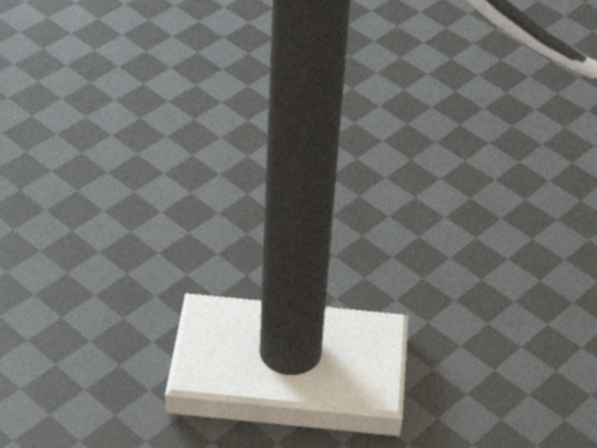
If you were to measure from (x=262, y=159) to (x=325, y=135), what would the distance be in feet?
0.673

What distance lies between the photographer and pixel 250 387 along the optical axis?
0.624 meters

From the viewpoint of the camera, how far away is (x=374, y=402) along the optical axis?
0.621 metres

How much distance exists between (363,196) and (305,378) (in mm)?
129

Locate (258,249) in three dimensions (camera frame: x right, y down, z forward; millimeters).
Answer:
(-18, 12, 700)

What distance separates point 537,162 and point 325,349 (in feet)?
0.572

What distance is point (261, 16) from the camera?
2.706 feet

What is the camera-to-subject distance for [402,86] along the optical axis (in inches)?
31.04

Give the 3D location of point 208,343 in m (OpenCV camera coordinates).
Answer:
(-0.037, 0.050, 0.640)

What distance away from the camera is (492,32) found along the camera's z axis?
0.824m

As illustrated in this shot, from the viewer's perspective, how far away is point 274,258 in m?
0.586

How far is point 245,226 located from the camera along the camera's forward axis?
0.711 meters

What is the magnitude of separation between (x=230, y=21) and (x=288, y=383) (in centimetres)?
26.3

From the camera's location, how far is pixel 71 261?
69.0 centimetres

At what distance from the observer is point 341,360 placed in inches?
25.03

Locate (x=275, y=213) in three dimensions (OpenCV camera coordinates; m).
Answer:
(-0.009, -0.004, 0.569)
